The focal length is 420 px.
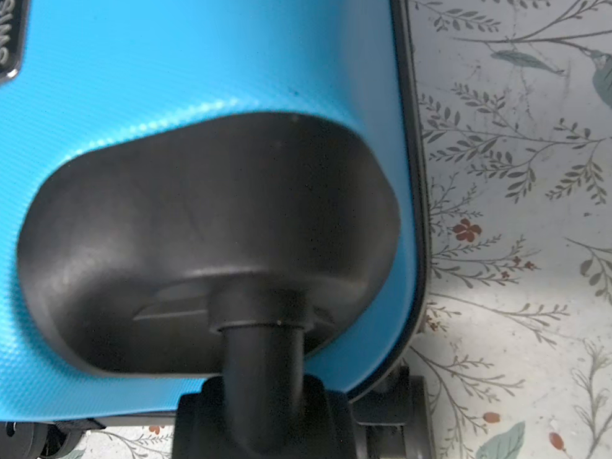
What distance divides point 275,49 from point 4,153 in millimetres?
63

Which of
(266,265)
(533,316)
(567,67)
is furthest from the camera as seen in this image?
(567,67)

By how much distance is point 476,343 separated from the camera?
0.817 feet

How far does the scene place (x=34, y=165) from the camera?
82 mm

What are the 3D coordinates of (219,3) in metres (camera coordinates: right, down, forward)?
(-0.016, -0.038, 0.077)

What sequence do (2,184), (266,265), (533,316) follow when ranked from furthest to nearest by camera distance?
(533,316) > (2,184) > (266,265)

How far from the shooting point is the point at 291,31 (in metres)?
0.075

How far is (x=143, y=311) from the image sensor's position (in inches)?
2.90

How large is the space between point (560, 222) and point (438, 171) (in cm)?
7.5

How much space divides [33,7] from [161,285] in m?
0.076

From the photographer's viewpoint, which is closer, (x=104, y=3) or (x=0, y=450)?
(x=104, y=3)

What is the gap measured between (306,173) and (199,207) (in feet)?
0.059

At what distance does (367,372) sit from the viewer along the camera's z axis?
121 mm

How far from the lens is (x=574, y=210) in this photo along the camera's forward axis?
0.255 meters

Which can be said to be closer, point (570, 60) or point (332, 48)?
point (332, 48)

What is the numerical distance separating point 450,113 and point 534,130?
51 mm

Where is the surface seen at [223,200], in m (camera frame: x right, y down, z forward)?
(-0.014, -0.004, 0.066)

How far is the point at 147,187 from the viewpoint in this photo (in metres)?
0.070

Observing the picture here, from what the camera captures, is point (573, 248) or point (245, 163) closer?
point (245, 163)

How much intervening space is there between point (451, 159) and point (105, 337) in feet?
0.832

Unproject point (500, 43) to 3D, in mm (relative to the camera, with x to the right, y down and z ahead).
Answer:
(126, -113, 297)

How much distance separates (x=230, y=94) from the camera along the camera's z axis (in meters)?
0.070

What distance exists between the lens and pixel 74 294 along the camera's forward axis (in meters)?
0.072
